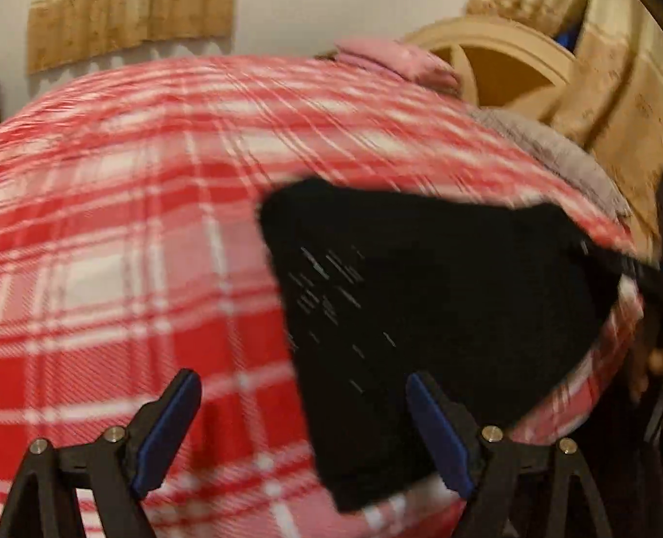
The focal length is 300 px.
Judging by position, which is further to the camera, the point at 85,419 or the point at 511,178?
the point at 511,178

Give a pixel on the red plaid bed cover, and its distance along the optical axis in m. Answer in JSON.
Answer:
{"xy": [116, 252], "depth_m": 0.157}

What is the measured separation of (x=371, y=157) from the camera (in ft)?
1.138

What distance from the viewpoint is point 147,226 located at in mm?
178

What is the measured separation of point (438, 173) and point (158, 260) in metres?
0.342

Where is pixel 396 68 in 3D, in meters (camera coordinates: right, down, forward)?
(0.336, -0.975, 1.197)

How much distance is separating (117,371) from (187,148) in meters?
0.241

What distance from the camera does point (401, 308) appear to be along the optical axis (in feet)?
0.575

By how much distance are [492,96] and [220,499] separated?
1777 mm

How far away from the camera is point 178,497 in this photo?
0.088 metres

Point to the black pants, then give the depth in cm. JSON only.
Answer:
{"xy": [432, 311], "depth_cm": 18.1}

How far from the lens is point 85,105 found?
0.368 m

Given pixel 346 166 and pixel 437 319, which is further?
pixel 346 166

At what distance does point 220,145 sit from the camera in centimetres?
28.7

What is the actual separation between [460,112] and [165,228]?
109.2 centimetres

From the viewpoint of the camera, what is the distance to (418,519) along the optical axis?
10.5cm

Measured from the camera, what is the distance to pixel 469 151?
1.669 ft

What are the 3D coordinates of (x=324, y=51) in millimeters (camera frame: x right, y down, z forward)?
(-11, -1814, 2014)

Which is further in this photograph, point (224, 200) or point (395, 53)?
point (395, 53)
